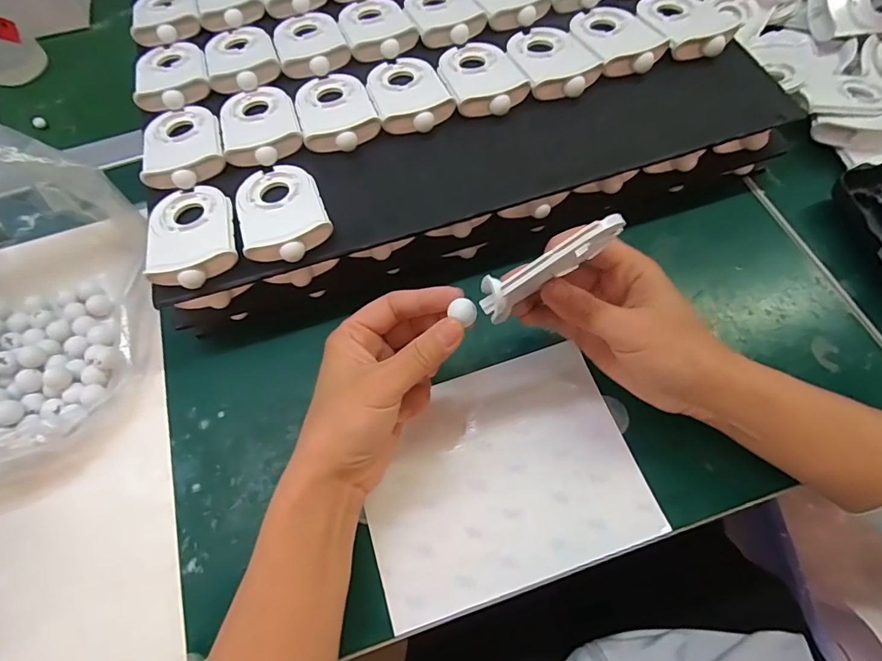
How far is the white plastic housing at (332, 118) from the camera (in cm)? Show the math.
Endpoints: (296, 113), (376, 113)
Physical size ≈ 6.2 cm
Size in the image = 376 - 296 = 80 px
Focal length ≈ 480 px
Depth = focal length · physical size / size in the image = 480 · 6.2 / 80 = 37.2 cm
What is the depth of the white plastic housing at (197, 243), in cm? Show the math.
Endpoints: (198, 185), (198, 288)
Physical size ≈ 7.0 cm
Size in the image = 288 - 185 = 103 px
Depth = focal length · physical size / size in the image = 480 · 7.0 / 103 = 32.6 cm
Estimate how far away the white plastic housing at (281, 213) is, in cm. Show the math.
Endpoints: (239, 225), (333, 225)
Physical size ≈ 6.5 cm
Size in the image = 333 - 239 = 94 px
Depth = focal length · physical size / size in the image = 480 · 6.5 / 94 = 33.2 cm
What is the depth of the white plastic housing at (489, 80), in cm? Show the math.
Endpoints: (442, 79), (528, 79)
Physical size ≈ 6.9 cm
Size in the image = 528 - 442 = 86 px
Depth = focal length · physical size / size in the image = 480 · 6.9 / 86 = 38.5 cm
